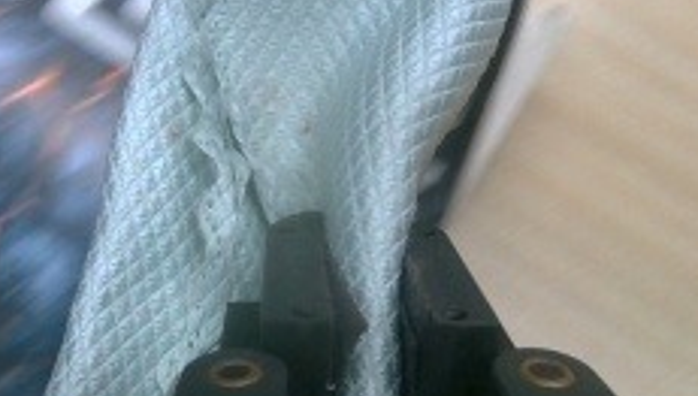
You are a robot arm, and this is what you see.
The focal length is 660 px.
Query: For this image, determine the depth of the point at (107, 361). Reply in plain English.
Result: Measured from the camera, the point at (107, 361) is 8.7 cm away.
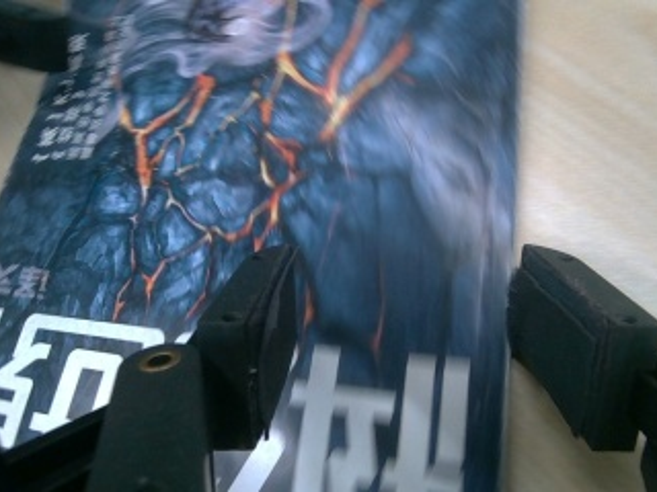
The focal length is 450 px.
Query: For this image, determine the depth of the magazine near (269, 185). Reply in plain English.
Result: Measured from the camera, the magazine near (269, 185) is 11.7 cm away.
